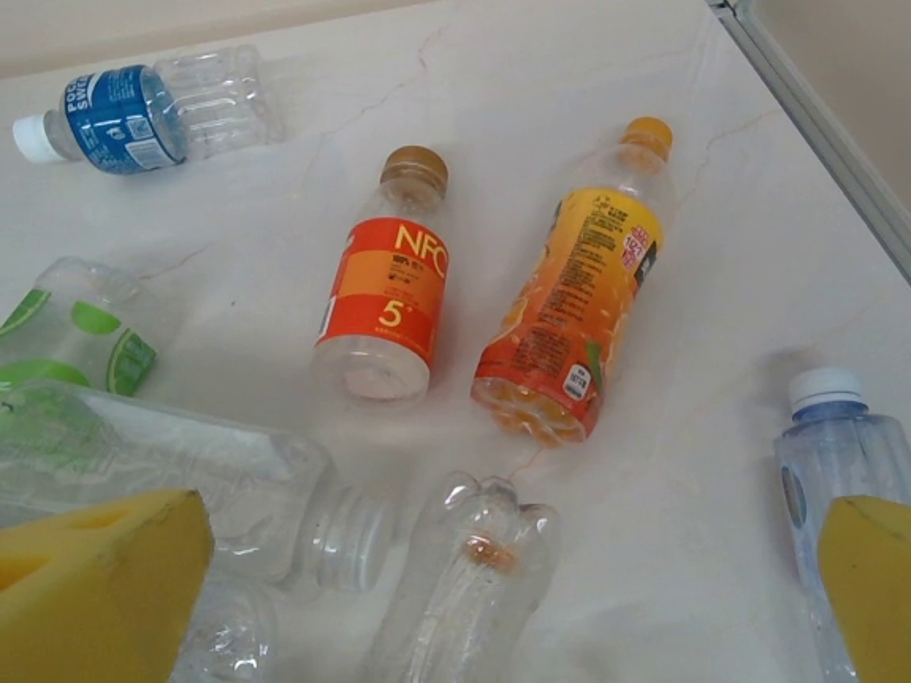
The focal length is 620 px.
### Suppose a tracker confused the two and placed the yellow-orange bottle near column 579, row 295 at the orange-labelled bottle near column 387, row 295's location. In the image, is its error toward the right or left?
left

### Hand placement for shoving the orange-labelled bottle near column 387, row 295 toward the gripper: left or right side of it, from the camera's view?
left

